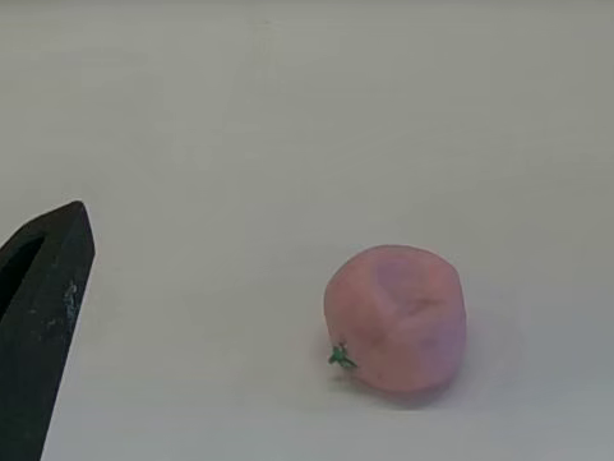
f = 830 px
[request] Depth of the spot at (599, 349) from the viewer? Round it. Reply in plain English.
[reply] The camera is separated from the spot at (599, 349) by 16 inches.
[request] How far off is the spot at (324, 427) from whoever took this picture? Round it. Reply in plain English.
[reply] The spot at (324, 427) is at a depth of 15 inches.
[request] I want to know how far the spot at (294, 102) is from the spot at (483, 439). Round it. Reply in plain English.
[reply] From the spot at (294, 102) to the spot at (483, 439) it is 12 inches.
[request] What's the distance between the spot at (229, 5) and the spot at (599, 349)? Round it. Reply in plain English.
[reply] The real-world distance between the spot at (229, 5) and the spot at (599, 349) is approximately 18 inches.
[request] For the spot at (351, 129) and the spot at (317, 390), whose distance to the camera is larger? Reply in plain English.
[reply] Seen from the camera, of the spot at (351, 129) and the spot at (317, 390) the further one is the spot at (351, 129).
